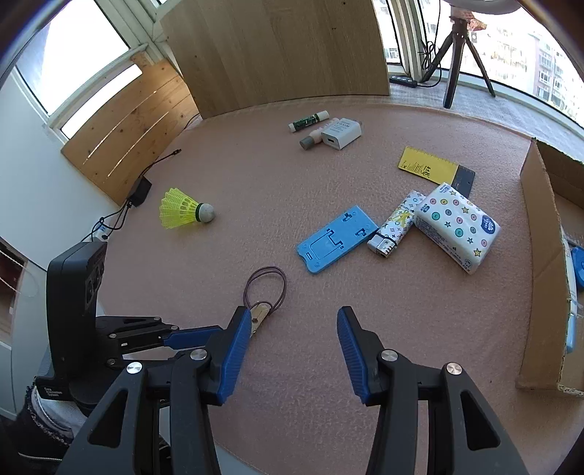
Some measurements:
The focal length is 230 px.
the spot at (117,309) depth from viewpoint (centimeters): 30.2
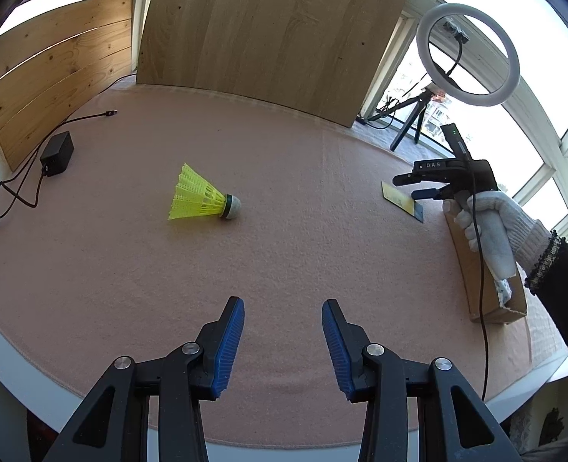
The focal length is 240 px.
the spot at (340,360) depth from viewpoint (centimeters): 7.6
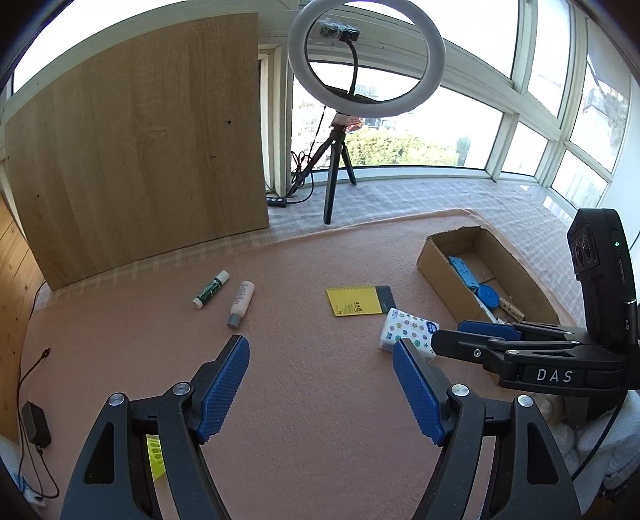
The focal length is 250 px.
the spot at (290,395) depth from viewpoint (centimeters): 25.8
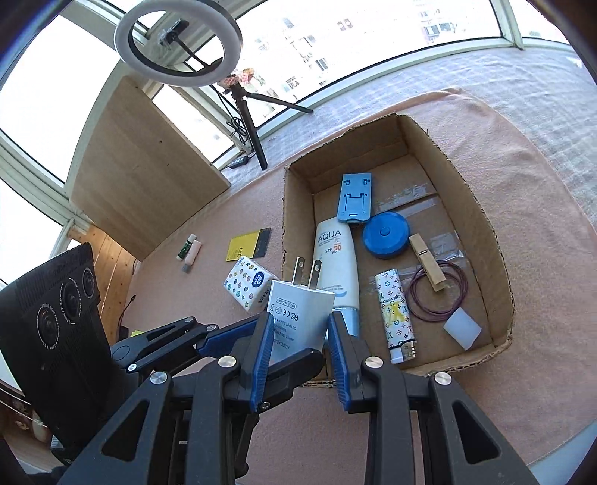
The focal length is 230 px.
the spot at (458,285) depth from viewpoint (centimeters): 16.5
